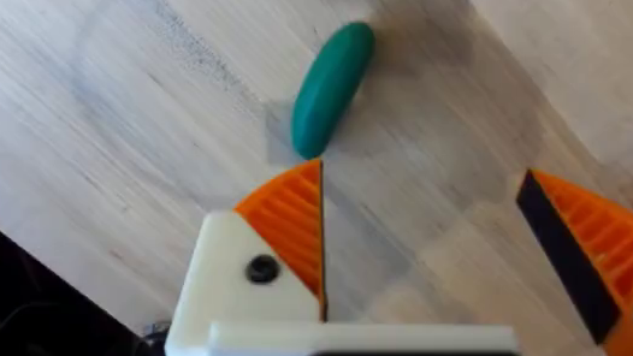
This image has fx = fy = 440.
Prompt: Which is the more distant of the point at [260, 54] and the point at [341, 292]?
Response: The point at [341, 292]

Prompt: Estimate the true distance between the point at [126, 104] and the point at [509, 128]. Give it in centimeters. Roughly is fine. Spell it out.
Response: Twenty-six centimetres

Prompt: quick q: the point at [623, 150] under 20 centimetres from the cam?
Response: Nope

Prompt: Along the viewing direction, how far away is the point at [430, 250] (centimeters)? Roughly is fine. Spell it out.
Response: Thirty-three centimetres

Prompt: Distance of the point at [152, 110] from the lens (centimeters)? Roughly is fine. Spell it out.
Response: Thirty centimetres

Prompt: Calculate the distance from the point at [260, 54] to the point at [623, 150]. Give it in centimeters. Roughly is fine. Spell it out.
Response: Twenty-five centimetres

Prompt: Camera-to-point at [509, 128] range (centimeters)? Roughly is fine. Spell it out.
Response: Twenty-nine centimetres

Prompt: What's the spatial distance between the point at [152, 110] and the point at [341, 292] (centimeters)? Roughly is fine. Spell it out.
Response: Twenty centimetres

